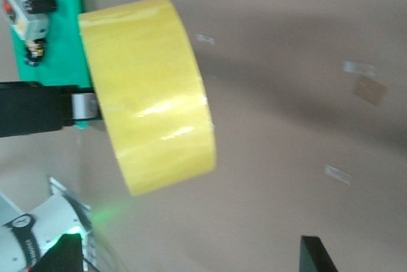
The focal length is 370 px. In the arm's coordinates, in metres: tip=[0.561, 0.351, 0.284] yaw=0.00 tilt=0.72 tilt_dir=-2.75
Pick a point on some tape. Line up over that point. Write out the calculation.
Tape: pixel (150, 93)
Where the gripper would land: (385, 85)
Gap right in the picture ≈ -0.068 m
Gap up in the picture ≈ 0.045 m, after correcting for the viewing angle (in raw pixels, the point is below the landing spot)
Picture right, in the arm's axes = (cos(yaw), sin(yaw)) = (cos(0.00), sin(0.00)) = (1.000, 0.000)
Picture up, in the arm's axes = (-sin(yaw), cos(yaw)) = (0.000, 1.000)
Move = gap right × picture right + gap up × picture up = -0.068 × (1.000, 0.000) + 0.045 × (0.000, 1.000) = (-0.068, 0.045) m
New position = tip + move = (0.561, 0.351) + (-0.068, 0.045) = (0.493, 0.396) m
Length of the move = √((-0.068)² + 0.045²) = 0.082 m
Already lined up (within 0.02 m)? 0.082 ≥ 0.02, so no
